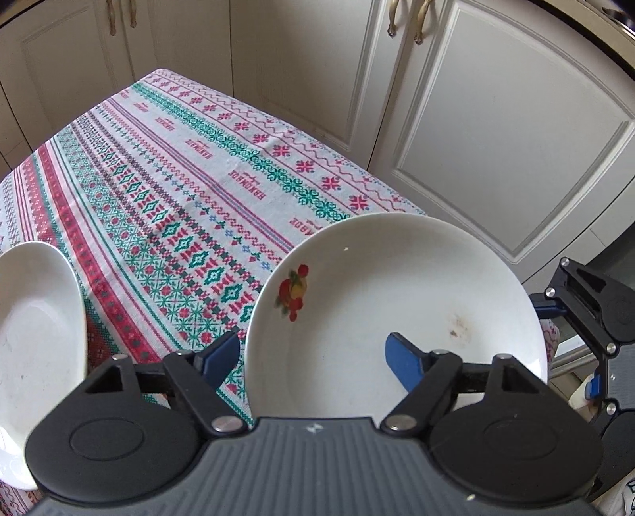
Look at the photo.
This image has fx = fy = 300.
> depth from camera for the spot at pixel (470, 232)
Approx. 0.75m.
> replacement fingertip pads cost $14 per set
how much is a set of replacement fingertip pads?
$14 per set
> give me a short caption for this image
White dishes on a patterned tablecloth in front of a robot gripper.
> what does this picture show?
A black gripper with blue fingertips reaches toward a white plate with a fruit design, next to another white dish on a patterned tablecloth, with pale cabinets behind.
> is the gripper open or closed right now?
It's open, with a wide gap between the blue-tipped fingers.
